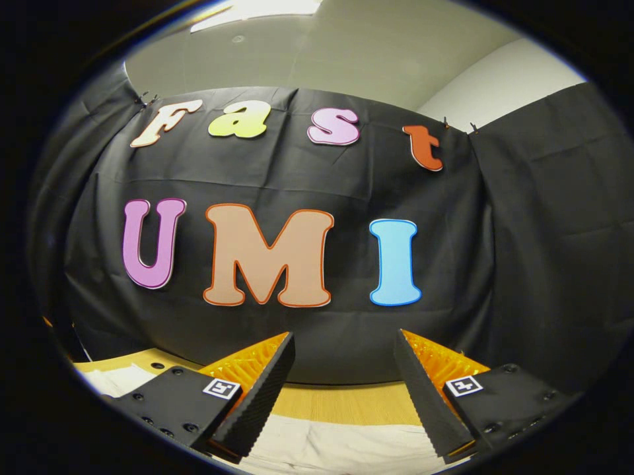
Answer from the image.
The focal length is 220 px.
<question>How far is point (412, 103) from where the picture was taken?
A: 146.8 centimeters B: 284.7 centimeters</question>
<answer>A</answer>
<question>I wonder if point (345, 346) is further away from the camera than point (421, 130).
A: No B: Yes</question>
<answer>A</answer>
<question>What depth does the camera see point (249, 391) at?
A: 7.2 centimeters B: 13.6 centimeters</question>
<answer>A</answer>
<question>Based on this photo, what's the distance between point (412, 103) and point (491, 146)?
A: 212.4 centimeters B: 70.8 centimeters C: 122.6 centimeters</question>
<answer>C</answer>
